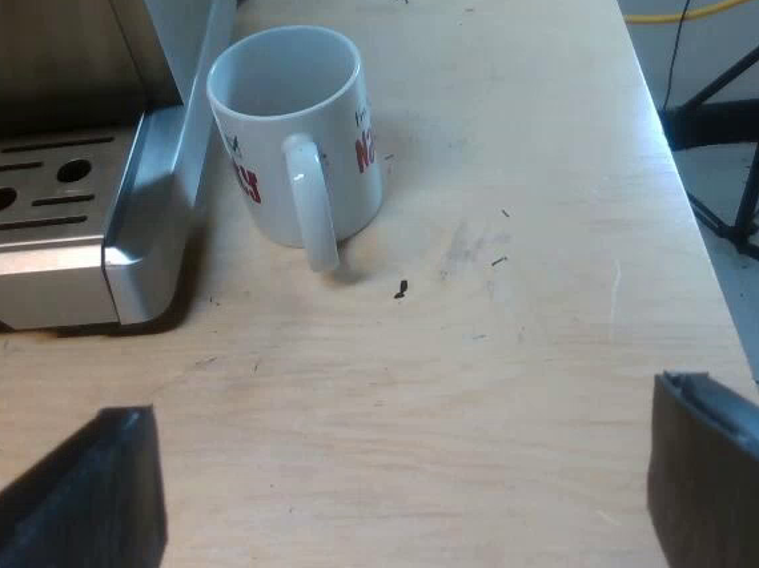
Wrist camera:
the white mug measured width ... 3.0 inches
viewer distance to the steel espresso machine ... 17.7 inches
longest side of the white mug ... 5.4 inches
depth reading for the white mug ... 18.3 inches
